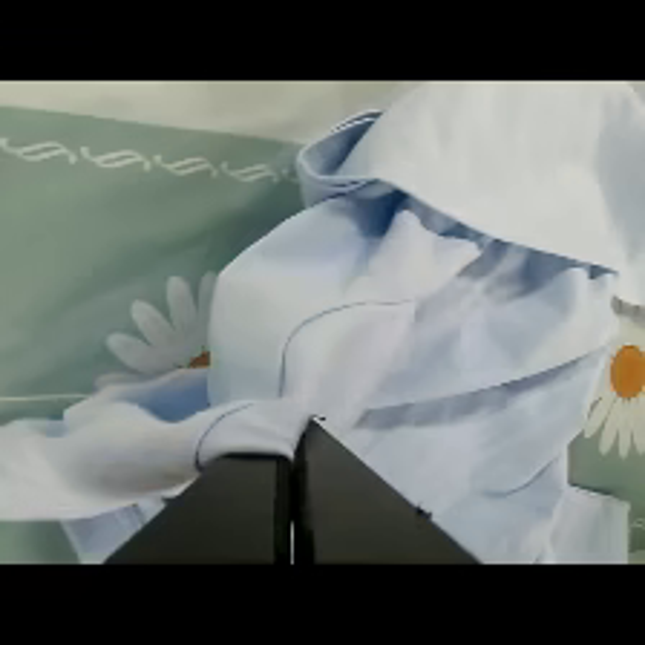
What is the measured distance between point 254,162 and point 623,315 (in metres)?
0.288

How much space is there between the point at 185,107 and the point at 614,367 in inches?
13.30

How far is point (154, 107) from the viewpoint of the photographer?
0.334 metres

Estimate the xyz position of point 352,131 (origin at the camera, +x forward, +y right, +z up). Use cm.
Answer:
(35.7, 2.7, 10.5)

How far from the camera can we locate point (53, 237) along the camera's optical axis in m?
0.315

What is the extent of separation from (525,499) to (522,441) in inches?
1.40

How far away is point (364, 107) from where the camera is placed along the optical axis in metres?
0.386

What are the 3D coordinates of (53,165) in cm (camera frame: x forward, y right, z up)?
(31.4, -11.2, 7.6)

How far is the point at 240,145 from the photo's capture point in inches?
13.94

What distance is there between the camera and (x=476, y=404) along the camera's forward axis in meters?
0.413

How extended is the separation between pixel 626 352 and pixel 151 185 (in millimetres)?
348

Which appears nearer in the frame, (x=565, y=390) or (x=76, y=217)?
(x=76, y=217)

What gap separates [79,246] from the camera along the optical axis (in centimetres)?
32.0

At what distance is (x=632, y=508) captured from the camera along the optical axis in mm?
494

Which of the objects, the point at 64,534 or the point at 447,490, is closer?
the point at 64,534

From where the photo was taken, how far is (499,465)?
1.368ft

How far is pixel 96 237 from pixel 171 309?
0.049m

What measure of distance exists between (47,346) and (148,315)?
0.159ft

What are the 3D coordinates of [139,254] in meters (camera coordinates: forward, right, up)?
(0.332, -0.077, 0.038)

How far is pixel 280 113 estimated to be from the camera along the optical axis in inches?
14.32
